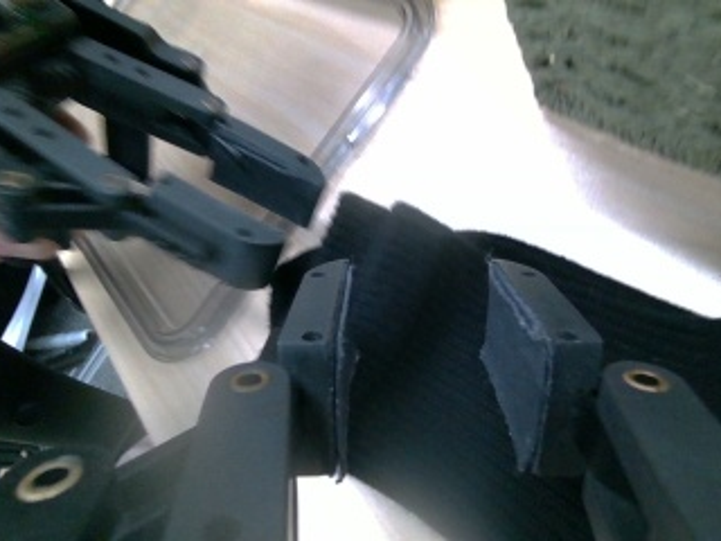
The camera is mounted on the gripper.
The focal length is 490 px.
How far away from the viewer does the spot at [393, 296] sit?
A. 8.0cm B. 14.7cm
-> B. 14.7cm
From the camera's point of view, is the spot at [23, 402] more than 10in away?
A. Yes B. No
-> A. Yes
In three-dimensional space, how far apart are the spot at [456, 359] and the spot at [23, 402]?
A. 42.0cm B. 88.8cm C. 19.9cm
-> A. 42.0cm
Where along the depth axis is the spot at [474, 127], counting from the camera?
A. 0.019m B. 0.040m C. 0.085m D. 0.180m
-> D. 0.180m
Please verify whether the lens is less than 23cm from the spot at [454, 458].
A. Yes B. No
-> A. Yes
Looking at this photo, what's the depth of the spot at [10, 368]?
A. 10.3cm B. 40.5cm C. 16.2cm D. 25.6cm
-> B. 40.5cm
